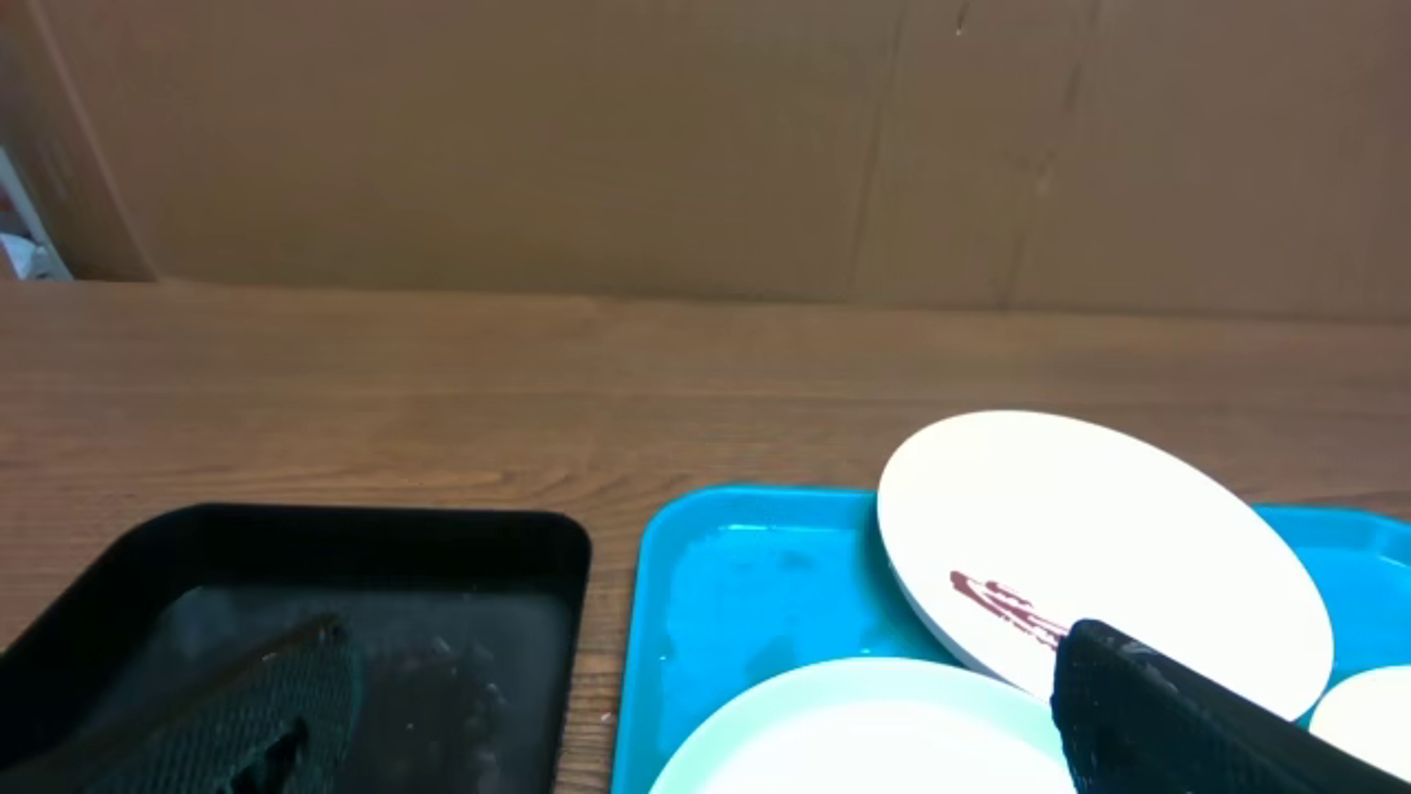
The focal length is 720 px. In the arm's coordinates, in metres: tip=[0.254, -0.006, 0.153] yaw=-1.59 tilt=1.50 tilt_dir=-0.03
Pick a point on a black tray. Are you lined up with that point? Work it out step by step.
Black tray: at (453, 585)
Where the gripper would land, going straight down: below the picture
Offset right in the picture ≈ -0.101 m
Offset up in the picture ≈ 0.163 m
Picture right, in the arm's axes = (cos(yaw), sin(yaw)) = (cos(-1.59), sin(-1.59)) = (-0.019, -1.000)
Picture up, in the arm's axes = (-sin(yaw), cos(yaw)) = (1.000, -0.019)
Move = offset right · picture right + offset up · picture up = -0.101 · (-0.019, -1.000) + 0.163 · (1.000, -0.019) = (0.165, 0.098) m
New position = tip + move = (0.254, -0.006) + (0.165, 0.098) = (0.419, 0.092) m
Length of the move = √(0.165² + 0.098²) = 0.192 m
Lined up (within 0.02 m)? 0.192 ≥ 0.02, so no
